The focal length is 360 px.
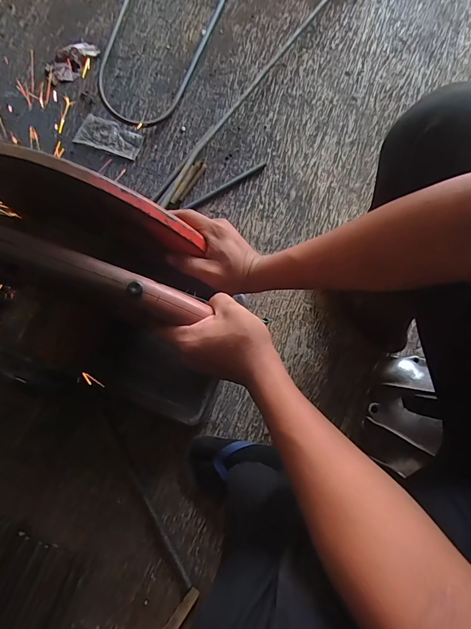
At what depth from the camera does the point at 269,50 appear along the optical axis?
0.85 m

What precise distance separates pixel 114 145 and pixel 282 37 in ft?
1.58

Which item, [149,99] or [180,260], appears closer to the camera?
[180,260]

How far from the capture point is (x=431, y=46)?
0.86 metres

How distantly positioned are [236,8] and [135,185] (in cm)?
53.2

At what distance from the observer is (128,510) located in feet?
2.05

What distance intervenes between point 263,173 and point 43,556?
836 mm

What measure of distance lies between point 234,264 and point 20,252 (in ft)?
0.72

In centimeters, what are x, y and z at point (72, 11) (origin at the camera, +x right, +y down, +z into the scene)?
(-40.0, -74.1, 87.1)

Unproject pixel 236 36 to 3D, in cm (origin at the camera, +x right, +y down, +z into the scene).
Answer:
(0.3, -67.0, 85.8)

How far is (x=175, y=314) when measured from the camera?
0.35 metres

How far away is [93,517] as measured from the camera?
2.025 ft

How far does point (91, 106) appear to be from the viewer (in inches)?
32.06

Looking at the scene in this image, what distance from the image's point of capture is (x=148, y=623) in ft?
1.94

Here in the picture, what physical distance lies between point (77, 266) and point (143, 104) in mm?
638

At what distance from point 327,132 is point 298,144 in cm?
7.1

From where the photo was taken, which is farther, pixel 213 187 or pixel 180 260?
pixel 213 187

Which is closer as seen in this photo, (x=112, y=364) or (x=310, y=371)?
(x=112, y=364)

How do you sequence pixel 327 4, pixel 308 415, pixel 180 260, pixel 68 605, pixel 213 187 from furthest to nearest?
pixel 327 4
pixel 213 187
pixel 68 605
pixel 180 260
pixel 308 415

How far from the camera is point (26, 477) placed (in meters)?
0.62

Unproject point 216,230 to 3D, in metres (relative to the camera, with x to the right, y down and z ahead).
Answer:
(-0.021, -0.094, 0.399)

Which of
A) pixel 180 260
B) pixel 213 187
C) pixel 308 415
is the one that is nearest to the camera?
pixel 308 415

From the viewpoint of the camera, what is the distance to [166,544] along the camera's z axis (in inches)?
24.37
